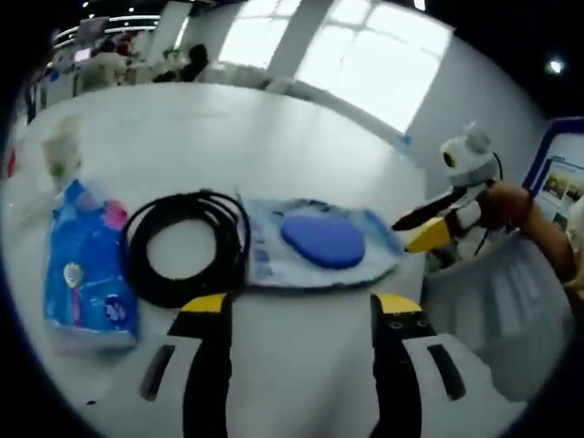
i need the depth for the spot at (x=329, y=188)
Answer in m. 0.329 metres.
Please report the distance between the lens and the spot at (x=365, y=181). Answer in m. 0.440 metres.
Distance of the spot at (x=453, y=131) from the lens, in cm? 151.9 centimetres.
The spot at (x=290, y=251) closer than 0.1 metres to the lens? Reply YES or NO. NO.
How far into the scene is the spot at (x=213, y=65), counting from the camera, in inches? 84.6 inches.
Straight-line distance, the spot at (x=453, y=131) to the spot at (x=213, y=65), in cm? 344.6 centimetres.
